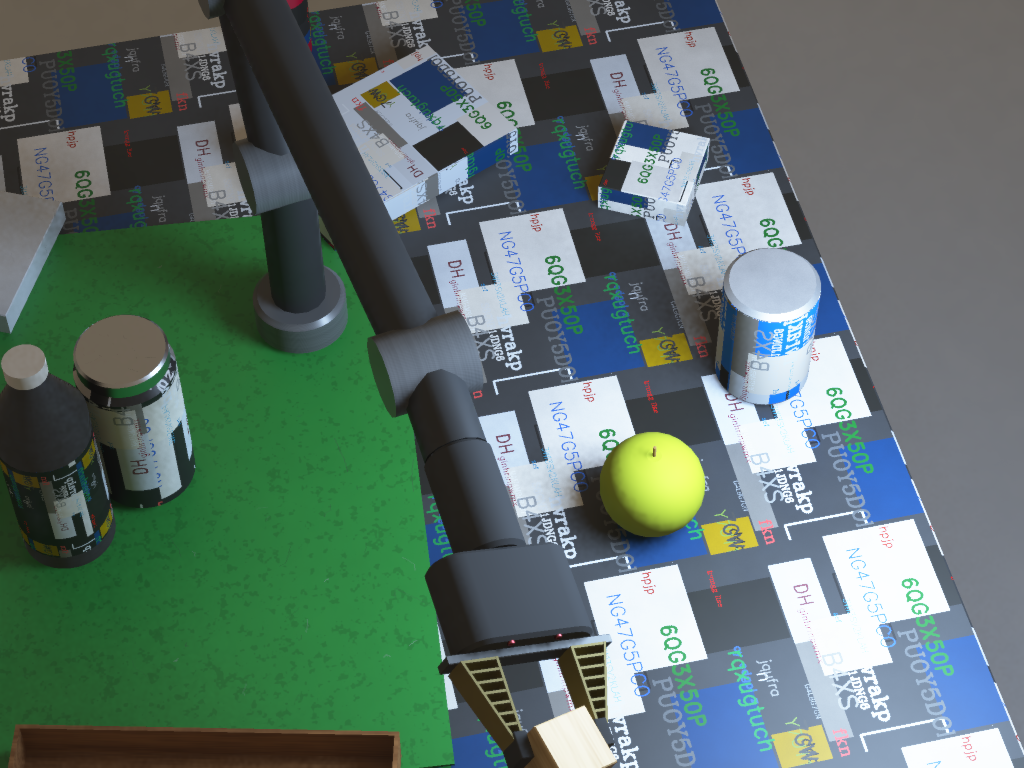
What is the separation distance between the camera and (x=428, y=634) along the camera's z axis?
168.7cm

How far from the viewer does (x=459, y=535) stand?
1463mm

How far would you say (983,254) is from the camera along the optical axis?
2974 mm

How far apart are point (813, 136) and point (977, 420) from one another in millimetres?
506

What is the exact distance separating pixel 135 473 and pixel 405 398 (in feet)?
0.981

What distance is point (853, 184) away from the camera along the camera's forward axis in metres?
3.051

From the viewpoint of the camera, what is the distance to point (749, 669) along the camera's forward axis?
1669 millimetres

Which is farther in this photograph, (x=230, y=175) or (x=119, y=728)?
(x=230, y=175)

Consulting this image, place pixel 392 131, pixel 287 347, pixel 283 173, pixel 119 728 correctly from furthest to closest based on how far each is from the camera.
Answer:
pixel 392 131
pixel 287 347
pixel 283 173
pixel 119 728

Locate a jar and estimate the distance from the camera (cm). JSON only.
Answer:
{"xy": [135, 409], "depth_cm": 165.7}

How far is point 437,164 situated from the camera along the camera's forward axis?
194.2cm

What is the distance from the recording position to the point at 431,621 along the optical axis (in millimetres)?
1694

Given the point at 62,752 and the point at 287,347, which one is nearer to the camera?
the point at 62,752

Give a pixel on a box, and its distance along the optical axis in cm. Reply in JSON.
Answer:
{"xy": [653, 173], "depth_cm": 193.7}

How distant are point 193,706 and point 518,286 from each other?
1.505 ft

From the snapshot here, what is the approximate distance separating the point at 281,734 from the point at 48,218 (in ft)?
1.771

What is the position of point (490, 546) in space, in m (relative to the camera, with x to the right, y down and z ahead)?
(-0.014, 0.102, 1.453)

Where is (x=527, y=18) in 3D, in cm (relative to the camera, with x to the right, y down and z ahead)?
(1.4, -33.1, 209.4)

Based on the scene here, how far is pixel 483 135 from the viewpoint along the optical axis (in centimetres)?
196.3
